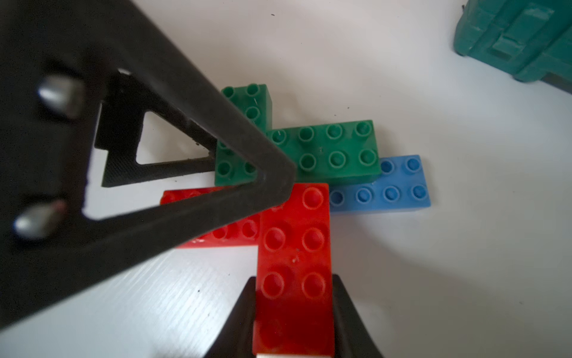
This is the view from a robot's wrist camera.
Depth check: is the spot at (202, 344) in front of the spot at (355, 86) from the camera's point of view?
yes
What's the z-distance of the spot at (348, 214) from the camera, in centimetres?
approx. 13.9 cm
Is the spot at (324, 29) more in the foreground than the spot at (212, 312)?
no
Give the depth of the spot at (493, 212) relative to the camera. [centimetres]
approx. 13.2 cm
Judging from the image, how far is the spot at (212, 312) from the spot at (493, 212), in centimetres?
approx. 19.5 cm
